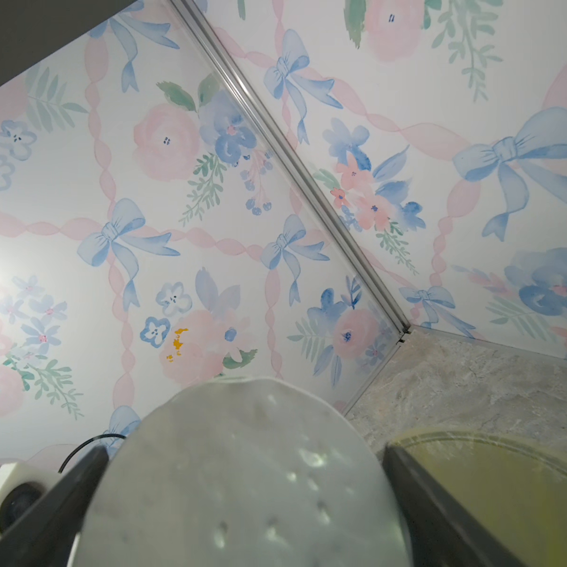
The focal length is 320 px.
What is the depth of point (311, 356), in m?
0.818
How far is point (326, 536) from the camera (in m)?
0.072
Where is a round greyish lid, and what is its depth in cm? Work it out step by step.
Pixel: (237, 481)
Endpoints: (106, 472), (383, 472)
Span in the image = 383 - 106 = 277 px
Actual span ≈ 6.8 cm
Depth = focal length × actual span / span in the image = 320 × 6.8 / 277 = 7.9 cm
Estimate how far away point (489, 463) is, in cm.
27.2
